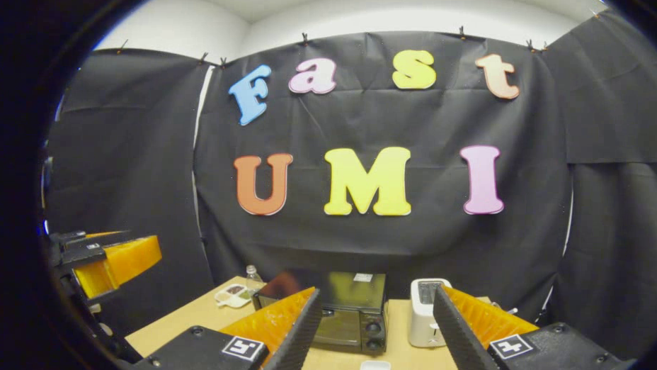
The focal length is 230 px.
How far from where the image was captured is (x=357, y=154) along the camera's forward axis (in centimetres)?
92.8

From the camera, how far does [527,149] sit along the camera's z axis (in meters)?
0.672

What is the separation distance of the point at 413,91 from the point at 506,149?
1.593 feet

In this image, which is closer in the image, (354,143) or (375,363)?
(375,363)

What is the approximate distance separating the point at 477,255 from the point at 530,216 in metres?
0.302

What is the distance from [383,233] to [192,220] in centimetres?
88.0

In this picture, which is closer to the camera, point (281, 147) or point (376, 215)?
point (376, 215)

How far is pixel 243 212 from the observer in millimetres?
1032

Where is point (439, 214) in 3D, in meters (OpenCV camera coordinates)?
(0.416, 0.123, 0.780)

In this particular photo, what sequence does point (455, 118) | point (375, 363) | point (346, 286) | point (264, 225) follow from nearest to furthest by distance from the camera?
point (375, 363) < point (346, 286) < point (455, 118) < point (264, 225)

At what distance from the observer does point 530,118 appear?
2.183 feet

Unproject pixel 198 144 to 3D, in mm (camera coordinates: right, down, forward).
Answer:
(-695, -252, 1047)

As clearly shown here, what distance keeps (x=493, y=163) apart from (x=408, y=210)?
414 millimetres

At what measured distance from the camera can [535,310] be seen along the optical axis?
55.7 centimetres

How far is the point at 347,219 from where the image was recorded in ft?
2.964

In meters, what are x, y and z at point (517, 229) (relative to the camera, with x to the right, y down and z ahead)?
(0.740, 0.188, 0.658)

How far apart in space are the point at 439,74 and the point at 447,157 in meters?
0.458

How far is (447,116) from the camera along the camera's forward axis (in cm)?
81.3

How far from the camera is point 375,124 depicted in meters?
0.912

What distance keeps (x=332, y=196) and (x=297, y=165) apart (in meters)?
0.219

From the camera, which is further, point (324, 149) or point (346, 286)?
point (324, 149)

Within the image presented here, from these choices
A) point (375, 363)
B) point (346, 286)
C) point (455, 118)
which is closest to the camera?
point (375, 363)

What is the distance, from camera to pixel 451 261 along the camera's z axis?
2.422 feet
